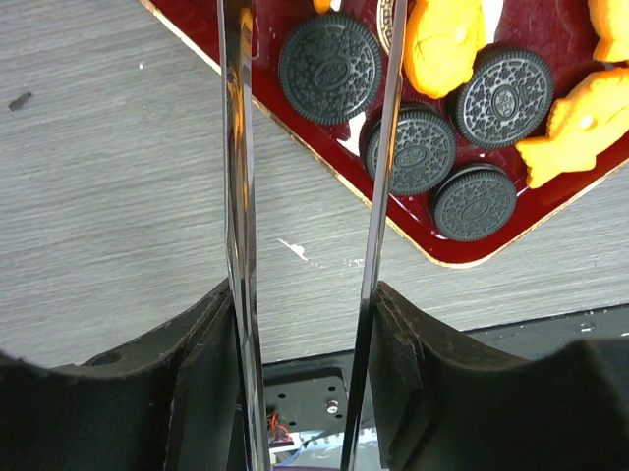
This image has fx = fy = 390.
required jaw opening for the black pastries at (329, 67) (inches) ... 1.7
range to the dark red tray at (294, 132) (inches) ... 6.9
